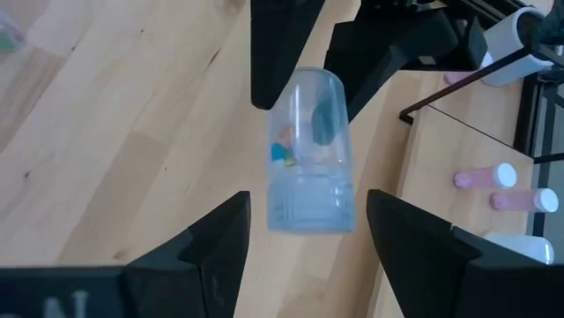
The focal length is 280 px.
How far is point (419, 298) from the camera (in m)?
0.07
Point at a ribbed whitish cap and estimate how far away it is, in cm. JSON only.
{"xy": [504, 171], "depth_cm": 31.0}
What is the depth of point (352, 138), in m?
0.39
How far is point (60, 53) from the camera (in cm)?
31.6
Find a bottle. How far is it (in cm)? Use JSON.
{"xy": [312, 208], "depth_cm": 8.8}
